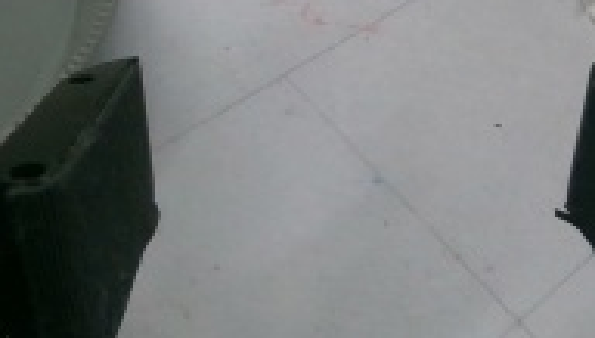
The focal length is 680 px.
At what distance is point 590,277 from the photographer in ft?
0.548

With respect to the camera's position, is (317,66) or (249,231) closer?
(249,231)

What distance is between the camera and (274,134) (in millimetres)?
187

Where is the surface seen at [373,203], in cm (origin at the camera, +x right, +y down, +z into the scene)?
(2.0, 0.9, 17.7)

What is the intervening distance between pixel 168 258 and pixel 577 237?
0.105 m

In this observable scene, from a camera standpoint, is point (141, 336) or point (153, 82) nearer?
point (141, 336)

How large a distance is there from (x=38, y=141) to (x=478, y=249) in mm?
119

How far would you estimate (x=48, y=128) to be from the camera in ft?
0.292

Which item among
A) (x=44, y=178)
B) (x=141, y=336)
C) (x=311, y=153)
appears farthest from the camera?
(x=311, y=153)

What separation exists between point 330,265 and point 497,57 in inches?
3.38

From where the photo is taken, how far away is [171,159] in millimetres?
183

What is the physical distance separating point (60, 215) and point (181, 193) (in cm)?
10.1

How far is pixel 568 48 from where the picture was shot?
206 mm

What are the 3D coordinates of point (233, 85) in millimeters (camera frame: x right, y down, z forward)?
(-18, -24, 196)

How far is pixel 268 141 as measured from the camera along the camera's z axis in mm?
186

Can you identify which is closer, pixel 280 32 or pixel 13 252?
pixel 13 252

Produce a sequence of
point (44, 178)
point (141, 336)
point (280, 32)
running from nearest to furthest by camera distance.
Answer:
1. point (44, 178)
2. point (141, 336)
3. point (280, 32)

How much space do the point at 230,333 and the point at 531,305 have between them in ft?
0.241

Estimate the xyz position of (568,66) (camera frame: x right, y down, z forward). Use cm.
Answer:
(8.3, -3.1, 20.2)

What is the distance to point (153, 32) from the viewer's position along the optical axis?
20.5cm

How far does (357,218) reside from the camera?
0.175 meters

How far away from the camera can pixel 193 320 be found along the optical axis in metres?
0.161

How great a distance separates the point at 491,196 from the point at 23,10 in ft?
0.487
